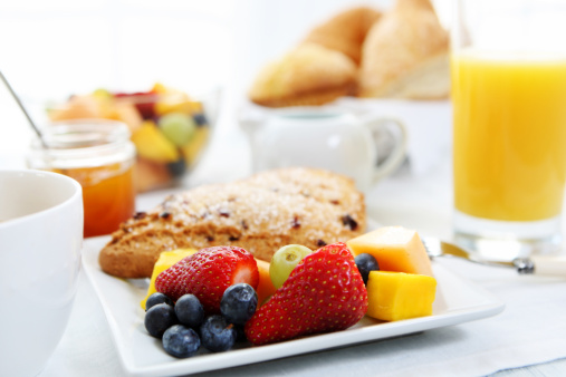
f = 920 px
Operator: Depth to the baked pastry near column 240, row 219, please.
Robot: 433 millimetres.
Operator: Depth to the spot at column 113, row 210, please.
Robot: 486 millimetres.
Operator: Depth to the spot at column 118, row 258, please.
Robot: 417 millimetres.
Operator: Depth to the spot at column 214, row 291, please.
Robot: 365 millimetres.
